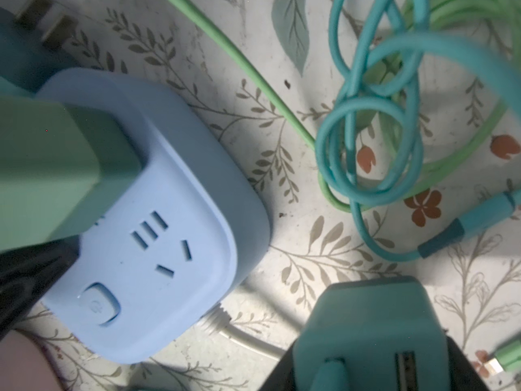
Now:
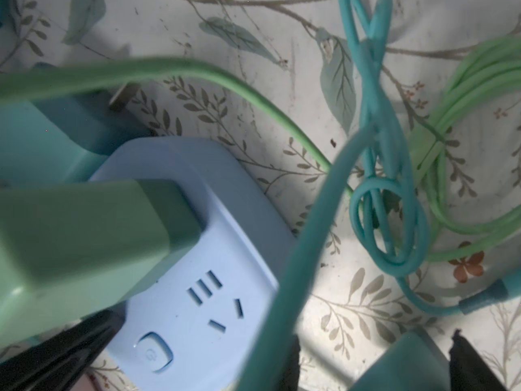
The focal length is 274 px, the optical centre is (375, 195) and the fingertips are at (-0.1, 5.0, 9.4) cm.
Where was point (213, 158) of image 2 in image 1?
[157, 95]
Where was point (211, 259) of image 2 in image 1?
[154, 198]
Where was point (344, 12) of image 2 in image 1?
out of view
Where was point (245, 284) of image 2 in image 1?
[192, 223]
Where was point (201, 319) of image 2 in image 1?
[148, 264]
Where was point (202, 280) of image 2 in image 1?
[146, 222]
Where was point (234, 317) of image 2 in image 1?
[183, 260]
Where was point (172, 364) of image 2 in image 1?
[119, 316]
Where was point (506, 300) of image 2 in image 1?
[462, 240]
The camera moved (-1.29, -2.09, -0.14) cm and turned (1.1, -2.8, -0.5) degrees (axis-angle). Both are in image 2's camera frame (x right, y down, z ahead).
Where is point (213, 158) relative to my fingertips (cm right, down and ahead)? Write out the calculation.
In image 1: (157, 95)
Lens distortion: small
Without the rotation = (157, 95) rotated by (-1.1, 2.8, 0.5) degrees = (180, 103)
Disparity in y = 103 - 158 = -55 px
Pixels from centre = 103 - 195 = -92 px
Depth = (focal length * move down - pixels from centre * move ahead) / disparity = (274 * (-2.09) - (-92) * (-0.14)) / (-55) = (-572.66 - 12.88) / (-55) = -585.54 / (-55) = 10.6 cm
Right of the camera = (x - centre x) * depth / focal length = (213 - 375) * 10.6 / 274 = -6.3 cm
Down from the camera = (y - centre y) * depth / focal length = (158 - 195) * 10.6 / 274 = -1.4 cm
Offset = (right, down, depth) - fingertips = (-6.3, -1.4, 10.6) - (-0.1, 5.0, 9.4) = (-6.2, -6.4, 1.2) cm
If I closed now, would that point be between the fingertips? no
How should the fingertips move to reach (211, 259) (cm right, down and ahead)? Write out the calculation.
In image 1: (154, 198)
Lens distortion: small
Without the rotation = (154, 198) rotated by (-1.1, 2.8, 0.5) degrees = (175, 201)
Disparity in y = 201 - 259 = -58 px
Pixels from centre = 201 - 195 = 6 px
Depth = (focal length * move down - pixels from centre * move ahead) / disparity = (274 * (-2.09) - 6 * (-0.14)) / (-58) = (-572.66 - (-0.84)) / (-58) = -571.82 / (-58) = 9.9 cm
Right of the camera = (x - centre x) * depth / focal length = (211 - 375) * 9.9 / 274 = -5.9 cm
Down from the camera = (y - centre y) * depth / focal length = (259 - 195) * 9.9 / 274 = 2.3 cm
Offset = (right, down, depth) - fingertips = (-5.9, 2.3, 9.9) - (-0.1, 5.0, 9.4) = (-5.8, -2.7, 0.5) cm
If I closed now, would that point be between the fingertips? no
